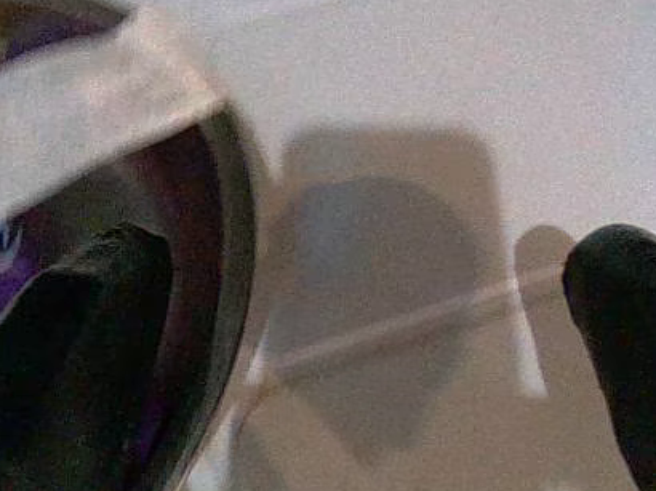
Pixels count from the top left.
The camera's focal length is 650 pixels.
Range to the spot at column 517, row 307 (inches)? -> 5.3 inches.
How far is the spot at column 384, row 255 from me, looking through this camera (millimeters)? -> 141 millimeters.
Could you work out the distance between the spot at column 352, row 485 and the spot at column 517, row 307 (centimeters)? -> 5.0 centimeters.
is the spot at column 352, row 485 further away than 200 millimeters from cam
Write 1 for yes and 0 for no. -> 0
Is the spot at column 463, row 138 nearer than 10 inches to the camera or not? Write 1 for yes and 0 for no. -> 1
